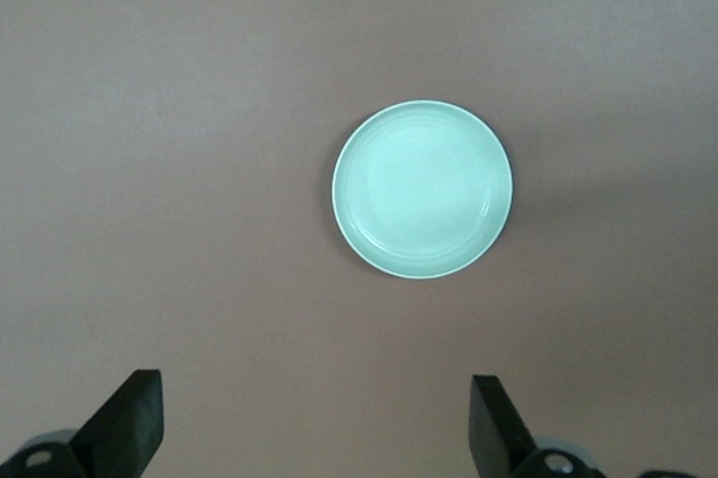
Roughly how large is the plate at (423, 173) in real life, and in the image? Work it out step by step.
Actual size ≈ 19.9 cm
Edge pixels: (332, 189), (512, 189)
Apparent size = 512 - 332 = 180 px
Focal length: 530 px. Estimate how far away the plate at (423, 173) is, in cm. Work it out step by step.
Distance from the camera = focal length * actual size / apparent size = 530 * 19.9 / 180 = 58.6 cm
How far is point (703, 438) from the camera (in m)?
0.662
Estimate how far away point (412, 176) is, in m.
0.596
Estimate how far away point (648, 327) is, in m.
0.635
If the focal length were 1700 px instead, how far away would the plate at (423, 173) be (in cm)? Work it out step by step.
Distance from the camera = focal length * actual size / apparent size = 1700 * 19.9 / 180 = 187.9 cm
